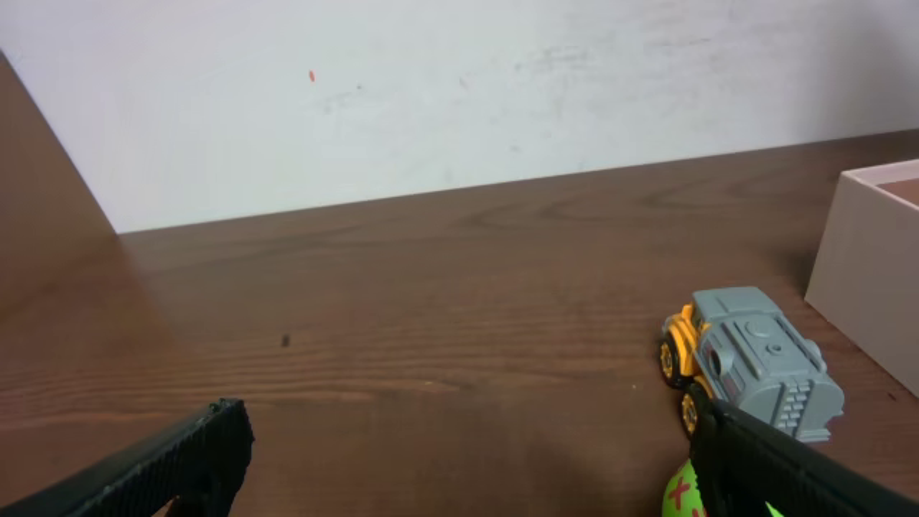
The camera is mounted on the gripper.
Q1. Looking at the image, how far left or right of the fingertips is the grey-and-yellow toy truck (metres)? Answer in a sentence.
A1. The TCP must translate sideways to align with the grey-and-yellow toy truck, by 0.136 meters right.

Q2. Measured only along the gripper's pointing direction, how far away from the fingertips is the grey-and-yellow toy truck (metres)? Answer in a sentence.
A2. Ignoring sideways offset, the grey-and-yellow toy truck is ahead of the fingertips along the tool axis by 0.116 meters.

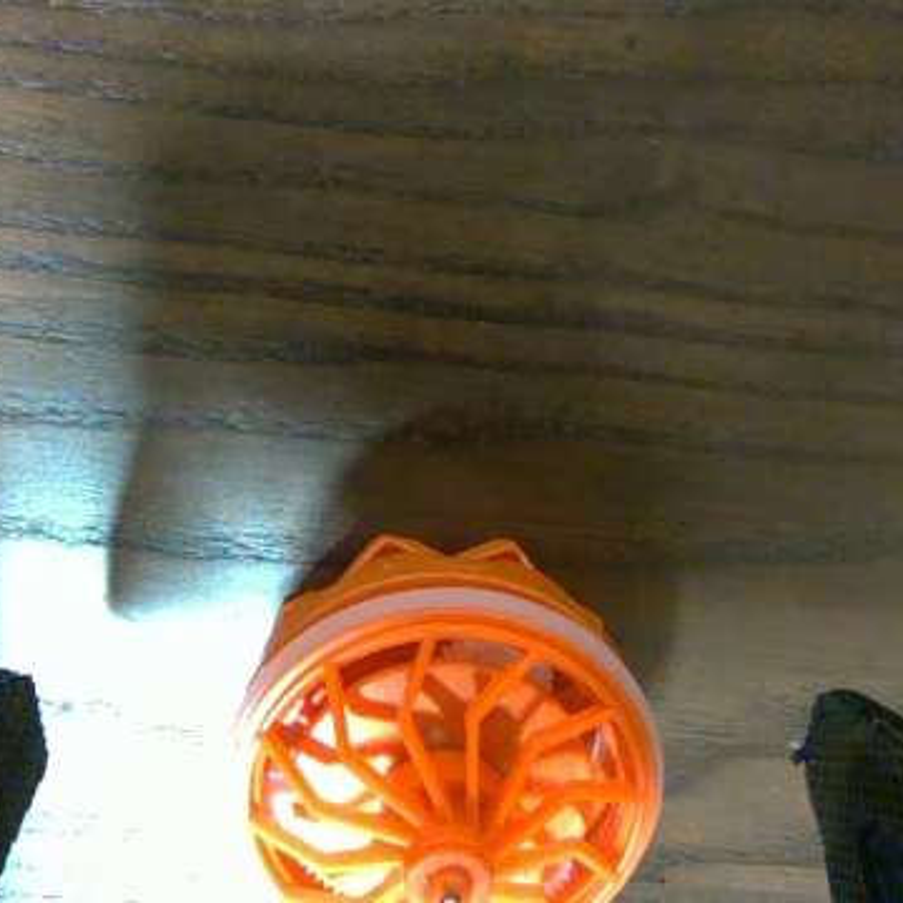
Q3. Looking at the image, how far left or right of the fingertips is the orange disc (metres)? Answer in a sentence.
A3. The TCP must translate sideways to align with the orange disc, by 0.004 meters right.

